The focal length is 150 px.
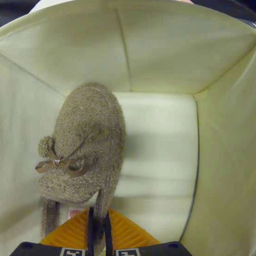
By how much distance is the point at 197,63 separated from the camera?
0.347ft

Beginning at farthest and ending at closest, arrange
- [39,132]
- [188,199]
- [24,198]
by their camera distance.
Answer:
1. [188,199]
2. [39,132]
3. [24,198]

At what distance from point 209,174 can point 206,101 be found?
0.09 m

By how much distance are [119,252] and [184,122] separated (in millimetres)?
173

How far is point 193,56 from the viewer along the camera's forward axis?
0.320ft

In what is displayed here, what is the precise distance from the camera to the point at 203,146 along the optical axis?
0.16 meters

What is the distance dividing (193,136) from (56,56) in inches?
7.04

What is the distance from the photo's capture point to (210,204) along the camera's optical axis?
4.86 inches

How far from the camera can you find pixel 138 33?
0.263 ft

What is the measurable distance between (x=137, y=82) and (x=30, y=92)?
11.4 centimetres

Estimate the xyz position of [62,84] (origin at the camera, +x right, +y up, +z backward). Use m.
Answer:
(-0.075, 0.062, -0.159)

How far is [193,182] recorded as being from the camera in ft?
0.54

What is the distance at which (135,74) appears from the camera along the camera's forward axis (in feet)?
0.47

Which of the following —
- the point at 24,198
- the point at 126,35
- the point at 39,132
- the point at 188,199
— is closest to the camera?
the point at 126,35

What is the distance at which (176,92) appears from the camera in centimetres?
18.0

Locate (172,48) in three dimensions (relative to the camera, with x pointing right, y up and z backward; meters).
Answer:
(0.035, 0.068, -0.093)

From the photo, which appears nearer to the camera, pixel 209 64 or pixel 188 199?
pixel 209 64

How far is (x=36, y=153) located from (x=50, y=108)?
0.07 meters

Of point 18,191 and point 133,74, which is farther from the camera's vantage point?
point 133,74

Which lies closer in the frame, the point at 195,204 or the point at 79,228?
the point at 79,228

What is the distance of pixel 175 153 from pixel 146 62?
4.77 inches

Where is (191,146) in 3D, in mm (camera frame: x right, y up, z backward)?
(80, -23, -176)

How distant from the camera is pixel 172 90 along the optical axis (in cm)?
17.8
